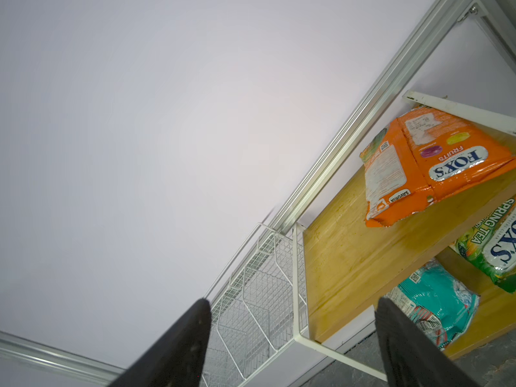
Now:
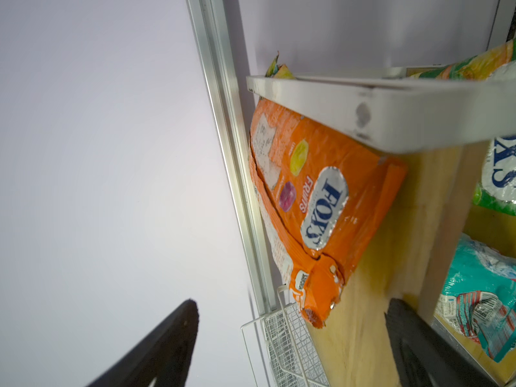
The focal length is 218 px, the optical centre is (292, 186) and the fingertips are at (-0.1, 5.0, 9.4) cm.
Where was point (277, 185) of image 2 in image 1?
[425, 144]
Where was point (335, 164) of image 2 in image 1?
[486, 147]
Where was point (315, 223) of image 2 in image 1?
[448, 166]
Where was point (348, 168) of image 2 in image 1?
[492, 150]
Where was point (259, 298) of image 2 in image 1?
[283, 217]
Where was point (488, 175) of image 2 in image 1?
[491, 245]
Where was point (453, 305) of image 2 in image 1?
[410, 310]
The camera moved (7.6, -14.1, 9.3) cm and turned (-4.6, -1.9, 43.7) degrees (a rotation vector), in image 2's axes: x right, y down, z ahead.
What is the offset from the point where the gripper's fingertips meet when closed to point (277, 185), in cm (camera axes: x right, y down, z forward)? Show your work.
In image 1: (425, 144)
Lens distortion: small
Corrected for the turn = (425, 144) rotated by (4.6, 1.9, -43.7) degrees = (363, 38)
Disparity in y = 38 - 185 = -147 px
Pixels from centre = 38 - 186 = -148 px
Depth = (focal length × move down - pixels from centre × move ahead) / disparity = (218 × (-14.1) - (-148) × 9.3) / (-147) = (-3073.8 - (-1376.4)) / (-147) = -1697.4 / (-147) = 11.5 cm
Right of the camera = (x - centre x) × depth / focal length = (277 - 292) × 11.5 / 218 = -0.8 cm
Down from the camera = (y - centre y) × depth / focal length = (185 - 186) × 11.5 / 218 = -0.1 cm
Offset = (right, down, depth) - fingertips = (-0.8, -0.1, 11.5) - (-0.1, 5.0, 9.4) = (-0.7, -5.1, 2.1) cm
Between the fingers? no
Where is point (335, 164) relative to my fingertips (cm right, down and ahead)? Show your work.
In image 1: (486, 147)
Lens distortion: small
Corrected for the turn = (486, 147) rotated by (4.6, 1.9, -43.7) degrees = (414, -7)
Disparity in y = -7 - 164 = -171 px
Pixels from centre = -7 - 186 = -193 px
Depth = (focal length × move down - pixels from centre × move ahead) / disparity = (218 × (-14.1) - (-193) × 9.3) / (-171) = (-3073.8 - (-1794.9)) / (-171) = -1278.9 / (-171) = 7.5 cm
Right of the camera = (x - centre x) × depth / focal length = (335 - 292) × 7.5 / 218 = 1.5 cm
Down from the camera = (y - centre y) × depth / focal length = (164 - 186) × 7.5 / 218 = -0.8 cm
Offset = (right, down, depth) - fingertips = (1.5, -0.8, 7.5) - (-0.1, 5.0, 9.4) = (1.6, -5.8, -1.9) cm
Between the fingers? no
